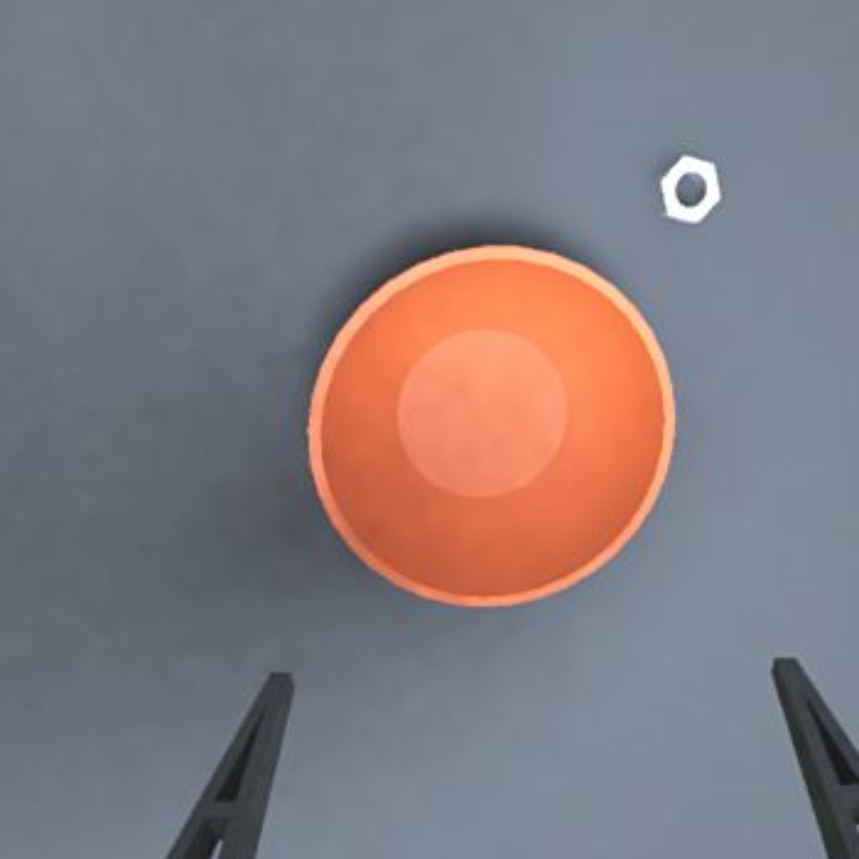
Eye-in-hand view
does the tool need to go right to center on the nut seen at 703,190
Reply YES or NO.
YES

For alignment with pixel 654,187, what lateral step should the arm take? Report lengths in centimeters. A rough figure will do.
Right by 4 cm

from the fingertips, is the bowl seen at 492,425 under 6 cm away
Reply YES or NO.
NO

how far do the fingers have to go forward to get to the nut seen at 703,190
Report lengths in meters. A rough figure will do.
0.14 m

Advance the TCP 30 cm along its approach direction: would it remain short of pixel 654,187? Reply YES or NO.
NO

